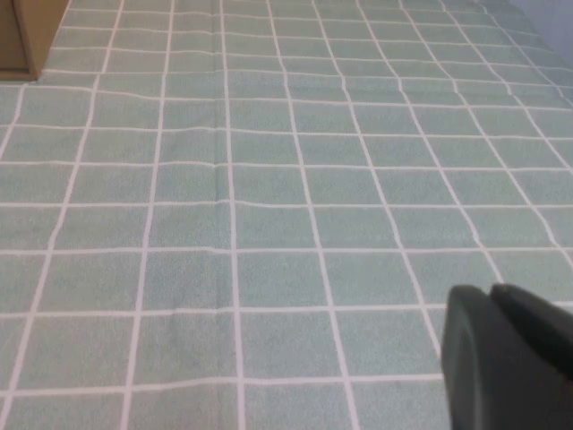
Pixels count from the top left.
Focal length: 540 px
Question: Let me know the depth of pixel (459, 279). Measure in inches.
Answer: about 11.7 inches

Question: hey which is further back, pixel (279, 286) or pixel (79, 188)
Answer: pixel (79, 188)

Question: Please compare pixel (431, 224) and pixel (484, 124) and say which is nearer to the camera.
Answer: pixel (431, 224)

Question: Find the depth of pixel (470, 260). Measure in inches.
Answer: about 12.2 inches

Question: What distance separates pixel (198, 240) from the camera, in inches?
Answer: about 11.9 inches

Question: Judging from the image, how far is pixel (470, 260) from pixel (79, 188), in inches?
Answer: about 9.2 inches

